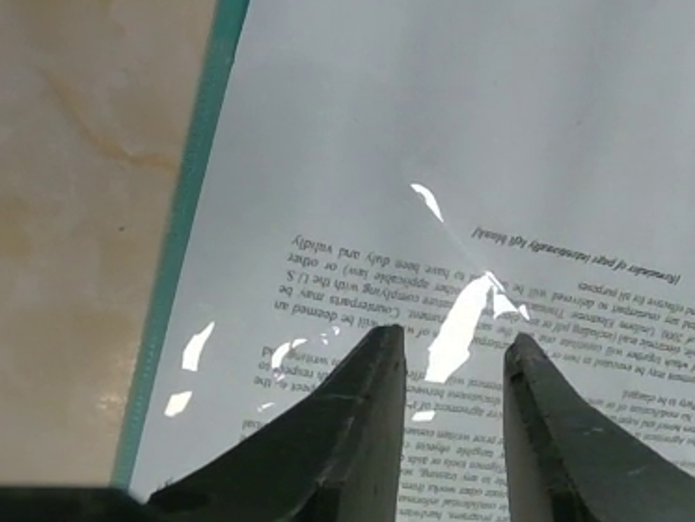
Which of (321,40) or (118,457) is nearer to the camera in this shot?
(321,40)

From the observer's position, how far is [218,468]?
0.288 feet

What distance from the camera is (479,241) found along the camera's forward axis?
0.217m

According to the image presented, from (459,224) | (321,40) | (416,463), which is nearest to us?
(321,40)

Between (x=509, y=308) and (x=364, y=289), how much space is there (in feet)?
0.142

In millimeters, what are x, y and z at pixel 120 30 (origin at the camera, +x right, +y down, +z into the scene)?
(-49, -51, 183)

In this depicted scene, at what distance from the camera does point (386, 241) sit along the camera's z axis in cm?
21.1

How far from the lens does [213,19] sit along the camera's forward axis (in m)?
0.185

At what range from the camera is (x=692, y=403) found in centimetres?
25.0

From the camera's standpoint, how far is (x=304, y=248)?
0.207 metres

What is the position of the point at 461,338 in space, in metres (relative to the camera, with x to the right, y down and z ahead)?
(0.032, 0.022, 0.225)

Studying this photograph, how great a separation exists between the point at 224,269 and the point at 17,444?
0.066m

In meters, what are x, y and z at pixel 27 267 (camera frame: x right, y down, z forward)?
(-0.073, 0.001, 0.195)

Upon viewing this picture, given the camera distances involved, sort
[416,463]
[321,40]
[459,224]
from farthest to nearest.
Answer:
1. [416,463]
2. [459,224]
3. [321,40]

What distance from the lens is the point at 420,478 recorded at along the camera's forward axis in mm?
236

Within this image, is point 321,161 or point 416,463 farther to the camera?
point 416,463

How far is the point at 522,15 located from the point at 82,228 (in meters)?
0.118

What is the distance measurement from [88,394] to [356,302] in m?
0.070

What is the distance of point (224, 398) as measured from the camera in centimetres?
21.5

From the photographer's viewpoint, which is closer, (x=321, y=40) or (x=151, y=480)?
(x=321, y=40)

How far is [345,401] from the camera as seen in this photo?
0.107m

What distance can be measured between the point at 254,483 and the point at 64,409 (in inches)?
5.49

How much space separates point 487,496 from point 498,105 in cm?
11.9
